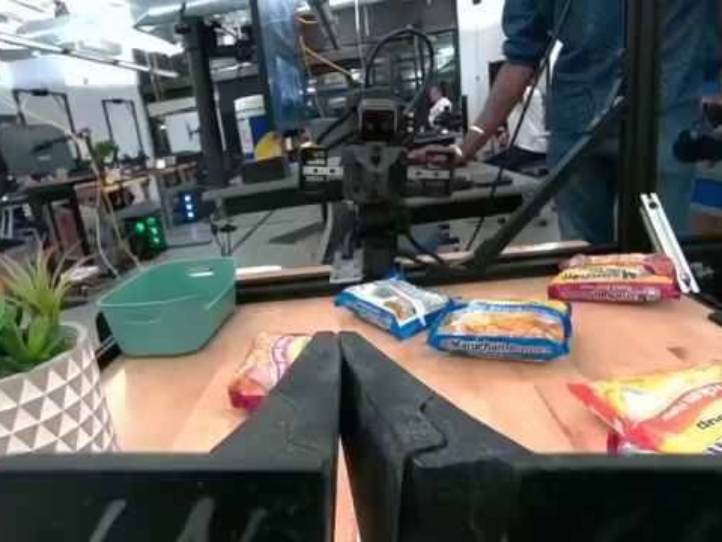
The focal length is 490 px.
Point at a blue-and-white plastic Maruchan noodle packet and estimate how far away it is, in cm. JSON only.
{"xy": [509, 330], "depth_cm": 47.9}
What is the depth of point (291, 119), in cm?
134.2
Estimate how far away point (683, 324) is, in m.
0.51
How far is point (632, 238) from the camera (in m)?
0.69
